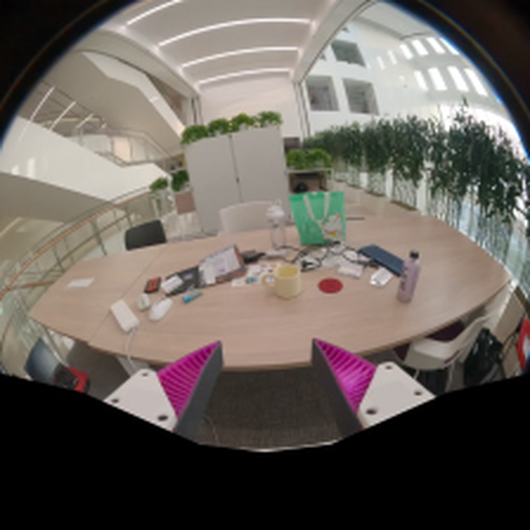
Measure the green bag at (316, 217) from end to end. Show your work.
Real size: about 25.1 cm
Edge pixels: (294, 220), (344, 214)
Size in pixels = sqrt((344 - 294)^2 + (220 - 214)^2) = 50 px
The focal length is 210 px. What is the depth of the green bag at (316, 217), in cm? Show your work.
Distance from the camera = focal length * real size / size in pixels = 210 * 25.1 / 50 = 105.4 cm
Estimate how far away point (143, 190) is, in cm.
450.3
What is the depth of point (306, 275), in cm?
81.1
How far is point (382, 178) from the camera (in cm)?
325.0
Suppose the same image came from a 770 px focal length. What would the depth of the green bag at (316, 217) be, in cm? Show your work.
Distance from the camera = focal length * real size / size in pixels = 770 * 25.1 / 50 = 386.5 cm
